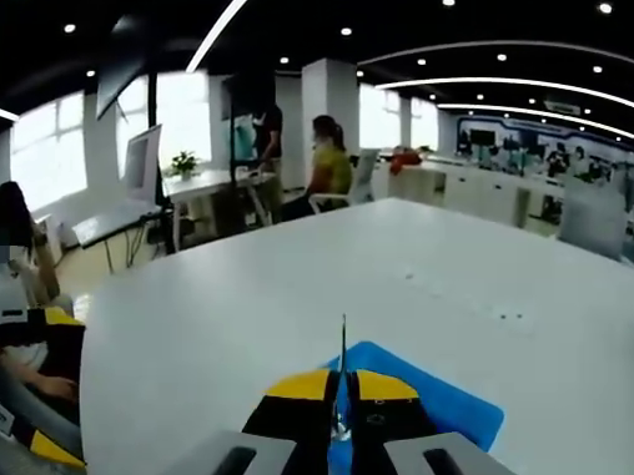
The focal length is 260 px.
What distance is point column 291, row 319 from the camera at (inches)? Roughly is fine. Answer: 15 in.
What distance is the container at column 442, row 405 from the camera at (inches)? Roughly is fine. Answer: 8 in.
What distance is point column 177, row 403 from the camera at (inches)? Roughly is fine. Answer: 9 in.
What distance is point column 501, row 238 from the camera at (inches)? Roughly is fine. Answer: 25 in.
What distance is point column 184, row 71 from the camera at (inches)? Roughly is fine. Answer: 131 in.
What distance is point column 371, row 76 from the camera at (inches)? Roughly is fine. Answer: 181 in.
